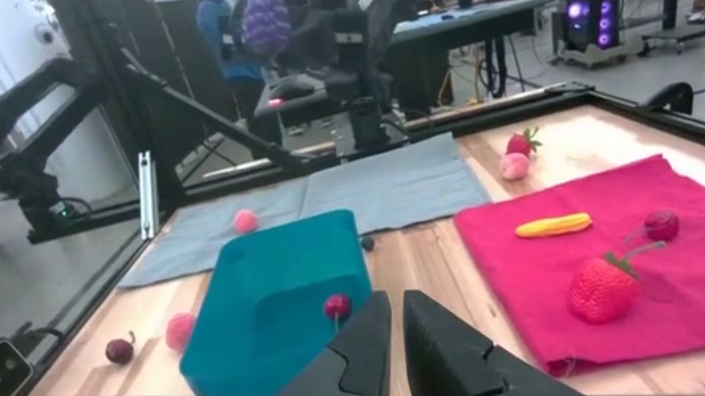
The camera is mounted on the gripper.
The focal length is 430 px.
Which of the image's two halves, right or left, should you print if you want the red strawberry near (606,287) out of the print? -> left
Scanning the photo bottom row first and moving up, which gets encountered earlier, the red strawberry near (606,287) or the pink fruit near (661,221)? -> the red strawberry
